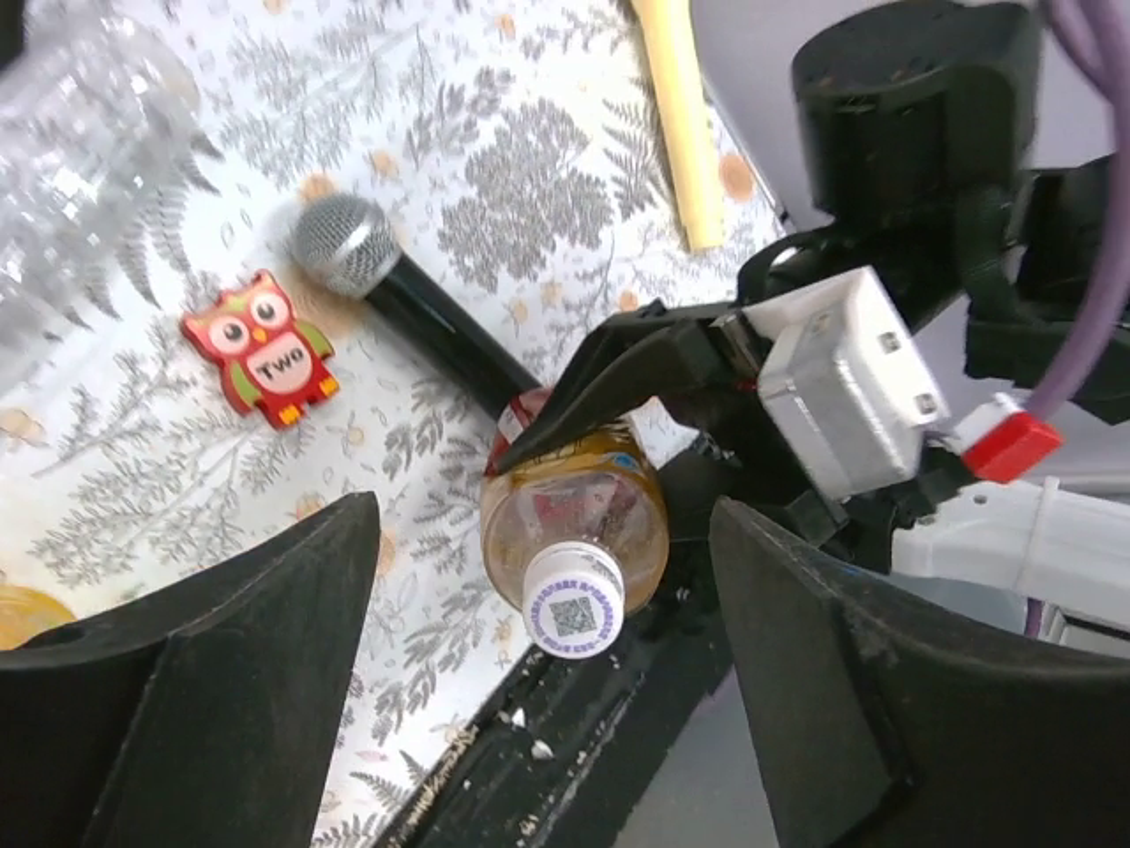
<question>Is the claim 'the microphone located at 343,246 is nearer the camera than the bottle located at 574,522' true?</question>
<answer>no</answer>
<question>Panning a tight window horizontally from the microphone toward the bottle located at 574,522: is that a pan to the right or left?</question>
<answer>right</answer>
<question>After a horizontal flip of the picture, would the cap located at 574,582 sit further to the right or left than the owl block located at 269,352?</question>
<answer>left</answer>
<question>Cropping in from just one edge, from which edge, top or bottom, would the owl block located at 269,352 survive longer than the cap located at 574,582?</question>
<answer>bottom</answer>
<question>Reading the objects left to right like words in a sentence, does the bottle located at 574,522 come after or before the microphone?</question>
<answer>after</answer>
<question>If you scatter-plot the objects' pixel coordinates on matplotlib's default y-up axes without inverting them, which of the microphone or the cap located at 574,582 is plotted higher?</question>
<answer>the cap</answer>
